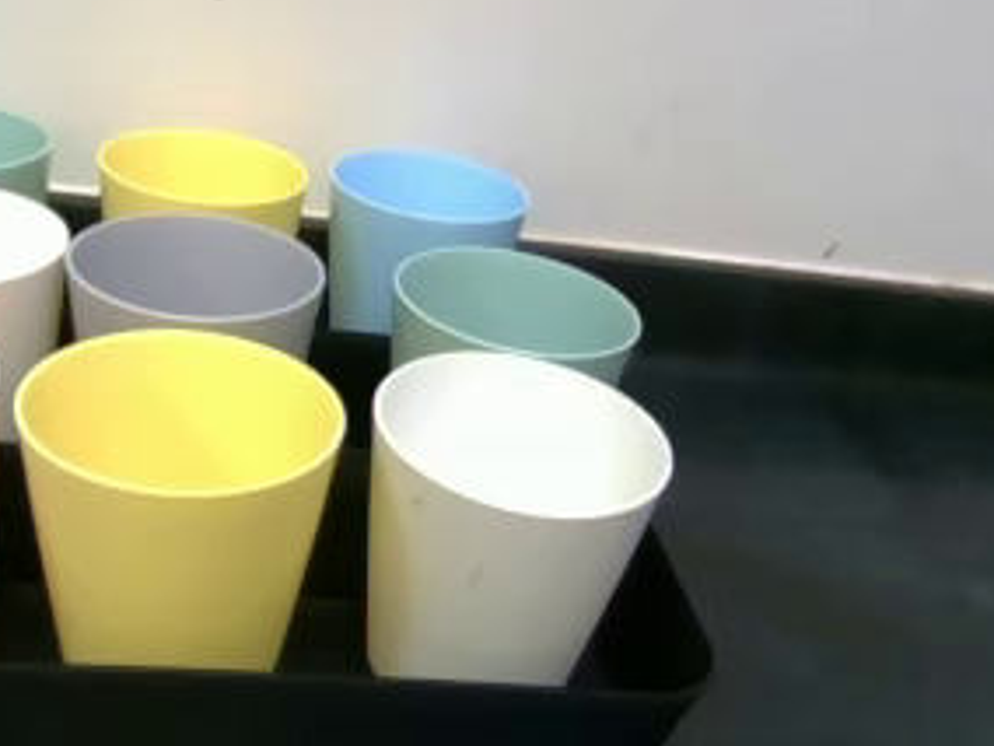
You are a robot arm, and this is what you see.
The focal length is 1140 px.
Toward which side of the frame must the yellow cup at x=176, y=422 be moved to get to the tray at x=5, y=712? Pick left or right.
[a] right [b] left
b
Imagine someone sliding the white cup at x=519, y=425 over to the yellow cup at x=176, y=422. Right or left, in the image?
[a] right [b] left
b
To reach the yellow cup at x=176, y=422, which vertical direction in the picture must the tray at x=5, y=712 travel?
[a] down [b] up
b
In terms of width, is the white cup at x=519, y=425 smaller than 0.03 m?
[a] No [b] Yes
a
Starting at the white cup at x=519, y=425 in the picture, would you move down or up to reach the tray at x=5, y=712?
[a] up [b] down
b
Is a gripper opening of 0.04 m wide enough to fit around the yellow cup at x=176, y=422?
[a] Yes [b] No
b
